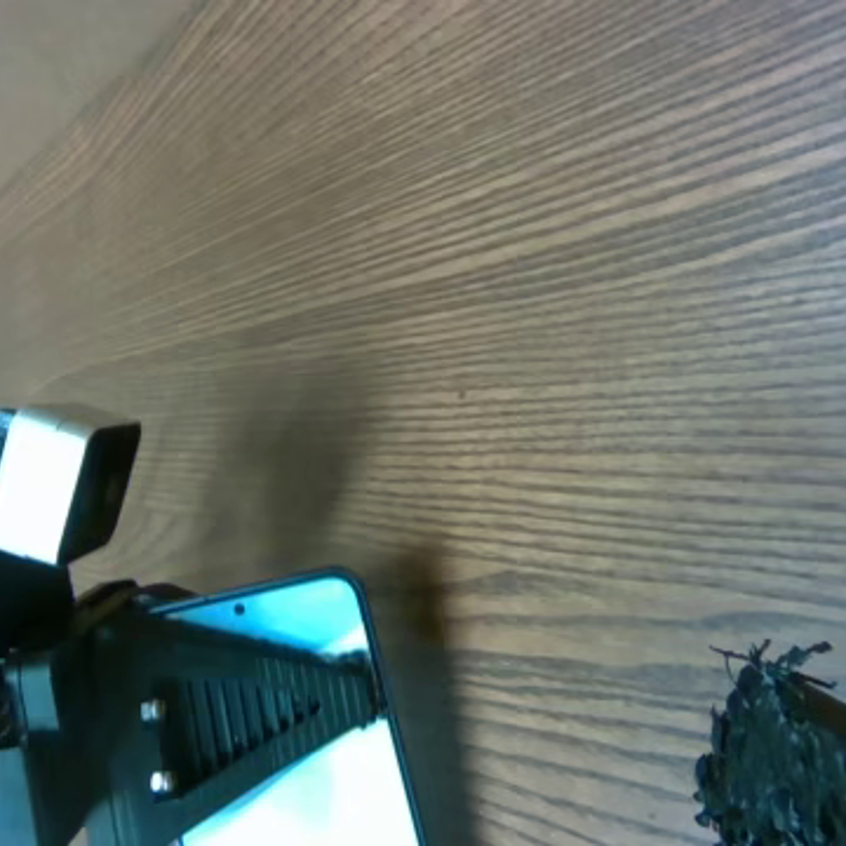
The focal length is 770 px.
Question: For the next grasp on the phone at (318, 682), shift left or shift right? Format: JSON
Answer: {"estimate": "left"}

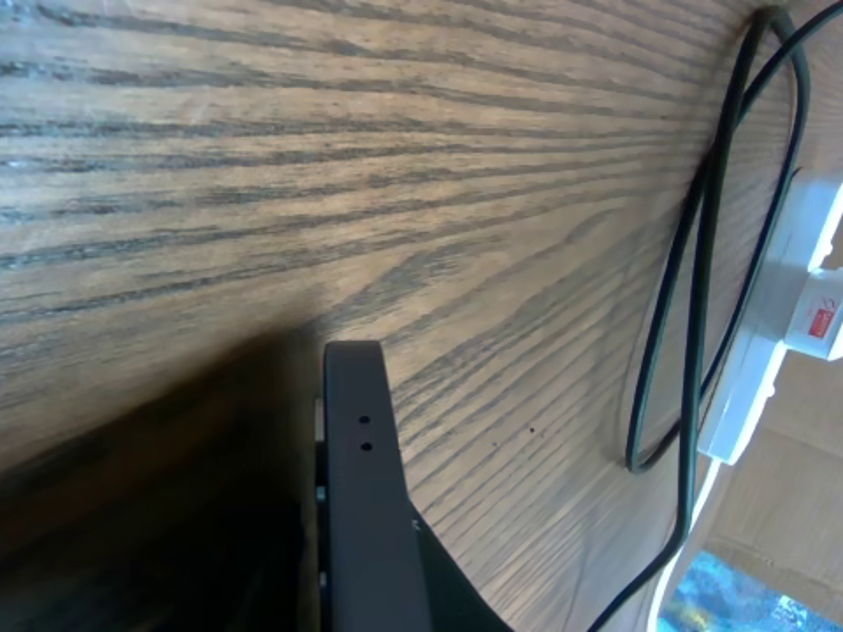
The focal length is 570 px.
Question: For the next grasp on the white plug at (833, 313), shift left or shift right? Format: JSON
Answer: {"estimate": "right"}

